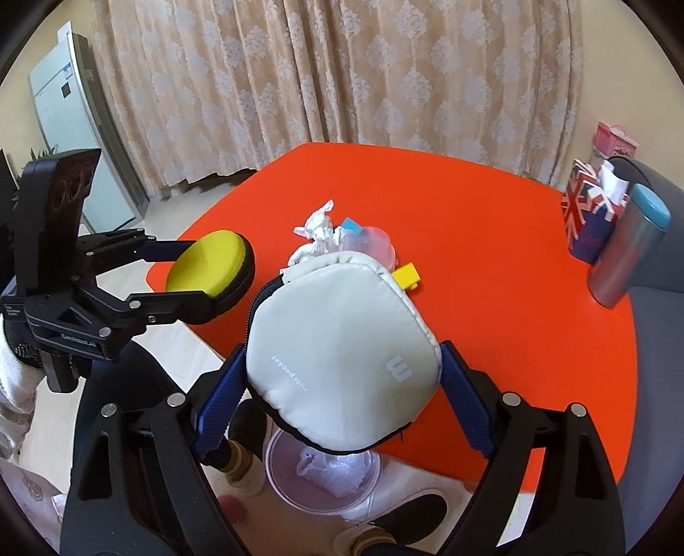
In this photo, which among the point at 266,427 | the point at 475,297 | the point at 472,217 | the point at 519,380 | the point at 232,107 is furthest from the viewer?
the point at 232,107

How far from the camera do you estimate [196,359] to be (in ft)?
2.596

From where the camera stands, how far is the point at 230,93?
1.006 metres

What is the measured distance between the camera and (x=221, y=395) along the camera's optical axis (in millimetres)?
79

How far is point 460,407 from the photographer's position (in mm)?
84

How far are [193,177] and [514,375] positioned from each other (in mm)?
1872

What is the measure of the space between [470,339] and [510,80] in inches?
47.22

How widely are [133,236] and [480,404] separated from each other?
0.267 metres

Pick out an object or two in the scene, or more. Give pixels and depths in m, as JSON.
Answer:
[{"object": "yellow case", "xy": [210, 265], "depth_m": 0.164}]

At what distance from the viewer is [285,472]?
42.0 cm

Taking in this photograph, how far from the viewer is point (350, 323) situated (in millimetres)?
97

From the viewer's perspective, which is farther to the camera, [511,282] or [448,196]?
[448,196]

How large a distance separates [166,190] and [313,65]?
60.40 inches

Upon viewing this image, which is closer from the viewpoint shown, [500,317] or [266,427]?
[500,317]

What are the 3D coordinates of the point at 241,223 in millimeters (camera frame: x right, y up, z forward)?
(-170, 90, 414)

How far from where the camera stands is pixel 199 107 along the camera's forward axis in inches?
42.91

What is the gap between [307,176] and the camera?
491mm

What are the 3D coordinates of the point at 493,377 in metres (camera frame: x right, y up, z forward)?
(0.139, -0.092, 0.201)
